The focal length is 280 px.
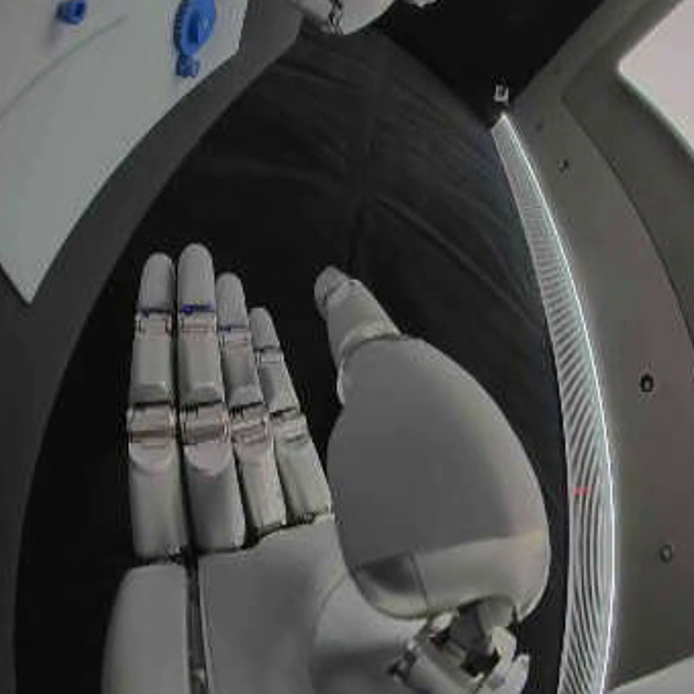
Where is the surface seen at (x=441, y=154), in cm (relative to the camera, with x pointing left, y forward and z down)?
(-62.8, 159.0, -102.0)

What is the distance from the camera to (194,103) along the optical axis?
10.55 inches

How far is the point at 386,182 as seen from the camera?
114.7 cm

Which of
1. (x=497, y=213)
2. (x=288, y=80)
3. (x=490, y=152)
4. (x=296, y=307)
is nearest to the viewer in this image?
(x=296, y=307)

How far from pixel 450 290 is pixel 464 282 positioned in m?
0.138

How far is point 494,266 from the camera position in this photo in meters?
1.418

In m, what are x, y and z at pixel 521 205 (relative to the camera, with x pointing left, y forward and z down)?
(-1.581, 2.089, -1.039)

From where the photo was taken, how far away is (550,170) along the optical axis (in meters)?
1.793

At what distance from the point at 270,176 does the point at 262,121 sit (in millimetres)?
270

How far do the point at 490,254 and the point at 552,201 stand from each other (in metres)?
1.010

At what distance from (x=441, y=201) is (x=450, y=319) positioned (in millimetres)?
622

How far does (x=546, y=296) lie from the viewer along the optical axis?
5.486 ft

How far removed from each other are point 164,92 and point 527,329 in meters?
1.720

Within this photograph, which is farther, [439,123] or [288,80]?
[439,123]

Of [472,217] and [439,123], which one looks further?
[439,123]

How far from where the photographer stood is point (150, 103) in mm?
180

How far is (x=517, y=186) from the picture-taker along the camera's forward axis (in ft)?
7.142

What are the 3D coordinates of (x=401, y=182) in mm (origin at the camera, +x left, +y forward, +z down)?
(-258, 1203, -624)

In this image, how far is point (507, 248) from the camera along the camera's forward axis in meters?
1.620

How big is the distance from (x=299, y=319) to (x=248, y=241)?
23.5cm

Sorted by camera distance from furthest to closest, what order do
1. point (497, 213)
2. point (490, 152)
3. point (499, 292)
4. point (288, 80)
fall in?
point (490, 152), point (497, 213), point (499, 292), point (288, 80)

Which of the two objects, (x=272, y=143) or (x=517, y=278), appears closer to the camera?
(x=272, y=143)

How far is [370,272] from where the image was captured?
0.917m
